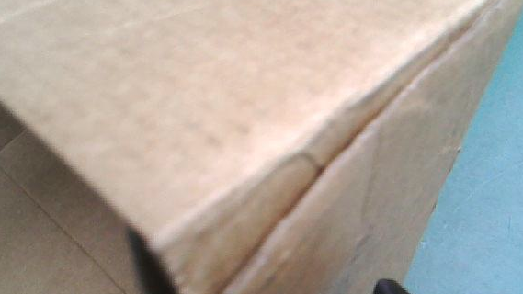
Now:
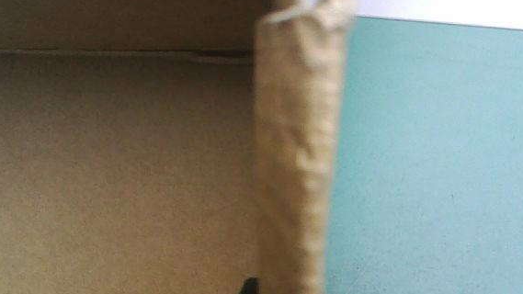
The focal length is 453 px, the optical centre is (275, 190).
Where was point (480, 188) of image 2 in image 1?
out of view
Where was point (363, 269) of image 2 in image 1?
out of view
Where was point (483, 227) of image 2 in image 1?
out of view
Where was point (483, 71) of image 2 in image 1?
out of view
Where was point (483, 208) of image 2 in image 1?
out of view
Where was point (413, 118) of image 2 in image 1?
out of view
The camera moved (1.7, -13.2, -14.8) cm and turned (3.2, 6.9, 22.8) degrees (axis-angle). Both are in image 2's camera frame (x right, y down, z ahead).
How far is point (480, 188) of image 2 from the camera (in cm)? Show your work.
Same point in image 1: out of view, so can't triangulate
Estimated depth ≈ 44.0 cm
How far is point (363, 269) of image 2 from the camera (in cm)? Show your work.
Same point in image 1: out of view, so can't triangulate
Estimated depth ≈ 43.3 cm
